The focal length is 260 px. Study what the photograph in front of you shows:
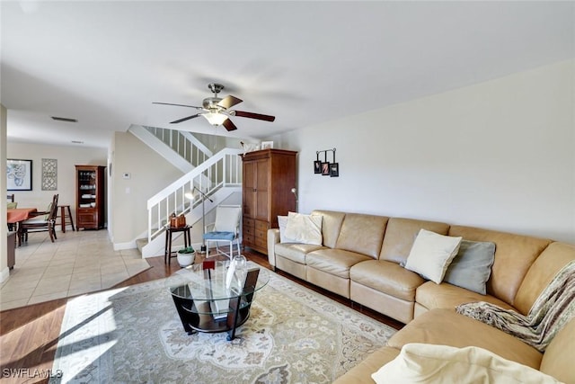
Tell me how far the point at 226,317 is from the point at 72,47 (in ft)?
8.33

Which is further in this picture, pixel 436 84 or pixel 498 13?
pixel 436 84

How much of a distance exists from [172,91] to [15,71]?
4.38ft

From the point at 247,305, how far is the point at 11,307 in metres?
2.56

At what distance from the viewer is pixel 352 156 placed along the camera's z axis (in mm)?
3873

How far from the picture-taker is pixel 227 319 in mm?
2268

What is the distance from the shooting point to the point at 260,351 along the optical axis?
199 cm

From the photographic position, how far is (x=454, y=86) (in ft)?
9.02

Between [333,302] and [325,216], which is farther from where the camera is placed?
[325,216]

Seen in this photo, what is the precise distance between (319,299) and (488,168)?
225 cm

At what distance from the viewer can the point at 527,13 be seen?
1610mm

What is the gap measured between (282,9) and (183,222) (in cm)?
382

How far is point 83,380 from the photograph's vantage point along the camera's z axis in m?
1.67

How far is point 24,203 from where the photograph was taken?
22.4 feet

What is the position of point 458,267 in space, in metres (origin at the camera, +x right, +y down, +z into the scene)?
(1.50, 0.66, 2.25)

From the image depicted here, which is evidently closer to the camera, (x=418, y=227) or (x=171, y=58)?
(x=171, y=58)

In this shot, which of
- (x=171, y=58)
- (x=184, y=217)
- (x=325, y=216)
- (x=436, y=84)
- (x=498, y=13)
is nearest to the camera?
(x=498, y=13)

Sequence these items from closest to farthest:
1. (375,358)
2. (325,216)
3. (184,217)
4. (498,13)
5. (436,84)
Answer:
(375,358), (498,13), (436,84), (325,216), (184,217)

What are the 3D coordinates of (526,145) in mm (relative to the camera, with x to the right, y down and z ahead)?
(2225, -434, 2383)

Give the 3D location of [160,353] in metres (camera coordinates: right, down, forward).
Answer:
(-0.97, 1.23, 1.95)

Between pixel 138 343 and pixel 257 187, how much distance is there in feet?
9.97

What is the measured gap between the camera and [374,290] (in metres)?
2.55

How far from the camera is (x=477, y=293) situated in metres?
2.09
